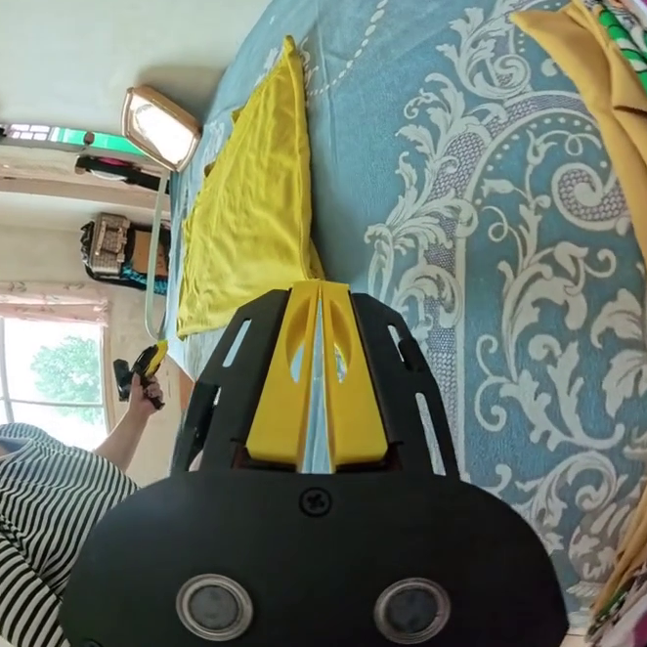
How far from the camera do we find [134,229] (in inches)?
92.29

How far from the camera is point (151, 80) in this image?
2.248 ft

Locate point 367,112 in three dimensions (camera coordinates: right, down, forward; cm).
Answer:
(4.6, -20.7, 21.9)

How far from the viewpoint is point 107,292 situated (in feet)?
9.090

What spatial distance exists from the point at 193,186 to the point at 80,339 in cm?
323.3

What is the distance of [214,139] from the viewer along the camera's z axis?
2.391 ft

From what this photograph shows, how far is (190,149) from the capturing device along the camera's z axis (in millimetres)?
984

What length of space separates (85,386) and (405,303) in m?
4.265

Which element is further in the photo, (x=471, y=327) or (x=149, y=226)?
(x=149, y=226)

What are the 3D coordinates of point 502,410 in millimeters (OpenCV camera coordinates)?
(104, 53, 137)

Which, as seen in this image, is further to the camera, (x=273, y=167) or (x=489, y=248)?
(x=273, y=167)

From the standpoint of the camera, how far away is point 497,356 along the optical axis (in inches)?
5.56

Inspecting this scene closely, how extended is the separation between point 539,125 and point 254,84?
644 mm

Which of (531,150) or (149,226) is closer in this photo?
(531,150)

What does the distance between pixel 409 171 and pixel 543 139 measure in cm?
10.5

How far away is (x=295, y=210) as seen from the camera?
0.997 feet

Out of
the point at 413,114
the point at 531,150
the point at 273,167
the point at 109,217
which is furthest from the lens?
the point at 109,217

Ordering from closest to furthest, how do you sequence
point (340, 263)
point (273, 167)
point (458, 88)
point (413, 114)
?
point (458, 88)
point (413, 114)
point (340, 263)
point (273, 167)

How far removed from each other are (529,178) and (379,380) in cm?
14.9

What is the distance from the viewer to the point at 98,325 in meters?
2.752

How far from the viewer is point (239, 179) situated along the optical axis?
0.467 m

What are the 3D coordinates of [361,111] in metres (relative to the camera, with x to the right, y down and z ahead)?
(0.040, -0.214, 0.225)

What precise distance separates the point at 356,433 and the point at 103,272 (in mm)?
3115
